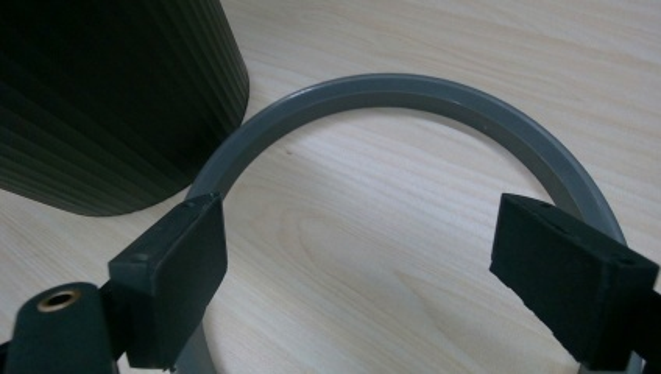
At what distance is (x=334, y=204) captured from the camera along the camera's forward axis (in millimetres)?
224

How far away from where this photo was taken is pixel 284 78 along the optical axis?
28.0cm

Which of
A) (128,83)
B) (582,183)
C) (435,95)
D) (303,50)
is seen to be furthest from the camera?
(303,50)

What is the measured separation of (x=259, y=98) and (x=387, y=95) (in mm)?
103

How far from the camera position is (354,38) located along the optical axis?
0.289 m

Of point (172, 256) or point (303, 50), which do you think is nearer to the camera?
point (172, 256)

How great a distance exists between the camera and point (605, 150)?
0.702 feet

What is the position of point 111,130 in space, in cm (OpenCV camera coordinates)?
(-11.6, -3.0, 17.8)

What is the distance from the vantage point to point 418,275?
198 mm

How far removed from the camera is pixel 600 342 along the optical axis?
0.217 ft

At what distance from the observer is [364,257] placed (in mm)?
206

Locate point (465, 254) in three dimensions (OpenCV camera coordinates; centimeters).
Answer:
(8.0, 4.0, 19.9)

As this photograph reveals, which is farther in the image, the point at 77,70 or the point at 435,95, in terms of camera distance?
the point at 435,95

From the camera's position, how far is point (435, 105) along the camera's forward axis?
23.9 centimetres

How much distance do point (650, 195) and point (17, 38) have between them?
32.1cm

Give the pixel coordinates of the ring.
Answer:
(406, 94)

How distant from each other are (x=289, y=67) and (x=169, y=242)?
24.2cm

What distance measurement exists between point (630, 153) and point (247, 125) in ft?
0.826
